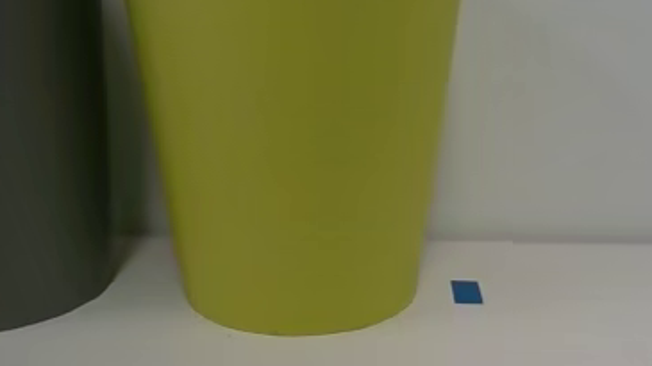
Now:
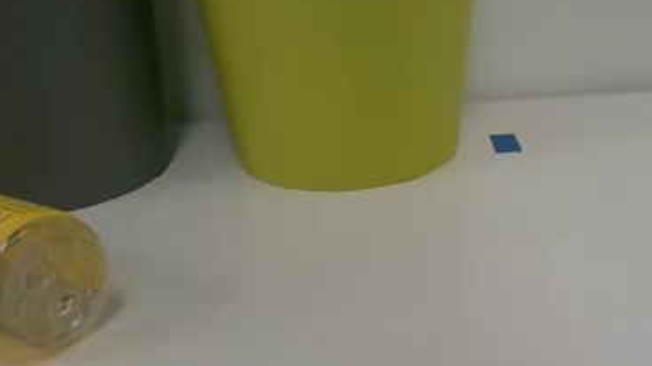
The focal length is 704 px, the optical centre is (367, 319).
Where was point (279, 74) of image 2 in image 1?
[226, 211]
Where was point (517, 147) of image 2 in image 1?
[478, 299]
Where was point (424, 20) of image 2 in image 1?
[383, 169]
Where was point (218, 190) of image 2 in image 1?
[154, 322]
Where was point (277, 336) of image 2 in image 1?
out of view
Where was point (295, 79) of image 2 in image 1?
[242, 218]
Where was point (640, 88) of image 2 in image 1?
[612, 239]
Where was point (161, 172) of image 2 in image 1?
[100, 292]
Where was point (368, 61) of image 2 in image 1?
[321, 207]
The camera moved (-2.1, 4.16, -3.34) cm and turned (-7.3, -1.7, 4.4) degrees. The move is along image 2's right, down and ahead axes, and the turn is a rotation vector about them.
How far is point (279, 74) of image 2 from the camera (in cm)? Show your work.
In image 1: (226, 211)
Lens distortion: small
Without the rotation = (226, 211) rotated by (7.3, 1.7, -4.4) degrees = (233, 129)
Disparity in y = 129 - 74 = 55 px
Pixels from centre = 129 - 319 = -190 px
Depth = (focal length · move down - pixels from centre · move ahead) / disparity = (704 · 4.16 - (-190) · (-3.34)) / 55 = (2928.64 - 634.6) / 55 = 2294.04 / 55 = 41.7 cm
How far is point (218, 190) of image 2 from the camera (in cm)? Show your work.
In image 1: (154, 322)
Lens distortion: small
Without the rotation = (154, 322) rotated by (7.3, 1.7, -4.4) degrees = (173, 248)
Disparity in y = 248 - 190 = 58 px
Pixels from centre = 248 - 319 = -71 px
Depth = (focal length · move down - pixels from centre · move ahead) / disparity = (704 · 4.16 - (-71) · (-3.34)) / 58 = (2928.64 - 237.14) / 58 = 2691.5 / 58 = 46.4 cm
